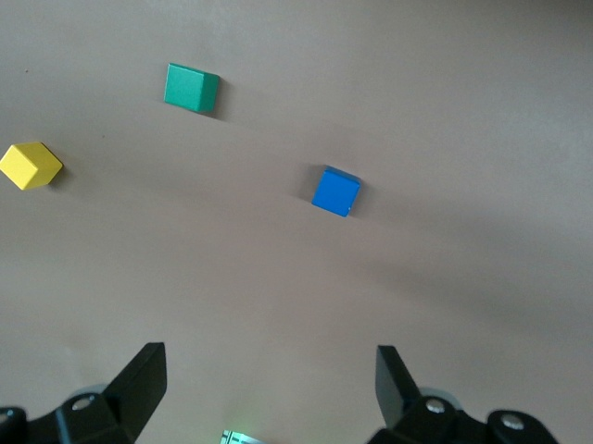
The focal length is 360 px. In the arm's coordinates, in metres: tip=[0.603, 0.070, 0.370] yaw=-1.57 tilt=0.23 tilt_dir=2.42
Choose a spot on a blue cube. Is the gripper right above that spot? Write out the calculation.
Blue cube: at (334, 193)
Where the gripper would land: (325, 199)
Offset right in the picture: about 0.011 m
Offset up in the picture: about 0.008 m
Picture right, in the arm's axes = (cos(yaw), sin(yaw)) = (cos(-1.57), sin(-1.57)) = (0.001, -1.000)
Picture up, in the arm's axes = (-sin(yaw), cos(yaw)) = (1.000, 0.001)
Move = offset right * picture right + offset up * picture up = 0.011 * (0.001, -1.000) + 0.008 * (1.000, 0.001) = (0.008, -0.011) m
Goal = tip + move = (0.603, 0.070) + (0.008, -0.011) = (0.611, 0.059) m
Distance to move = sqrt(0.008^2 + (-0.011)^2) = 0.014 m
Lined up (within 0.02 m)? 0.014 < 0.02, so yes
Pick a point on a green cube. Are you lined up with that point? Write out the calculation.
Green cube: at (192, 88)
Where the gripper would land: (325, 199)
Offset right in the picture: about -0.169 m
Offset up in the picture: about 0.140 m
Picture right, in the arm's axes = (cos(yaw), sin(yaw)) = (cos(-1.57), sin(-1.57)) = (0.001, -1.000)
Picture up, in the arm's axes = (-sin(yaw), cos(yaw)) = (1.000, 0.001)
Move = offset right * picture right + offset up * picture up = -0.169 * (0.001, -1.000) + 0.140 * (1.000, 0.001) = (0.140, 0.169) m
Goal = tip + move = (0.603, 0.070) + (0.140, 0.169) = (0.743, 0.239) m
Distance to move = sqrt(0.140^2 + 0.169^2) = 0.219 m
Lined up (within 0.02 m)? 0.219 >= 0.02, so no
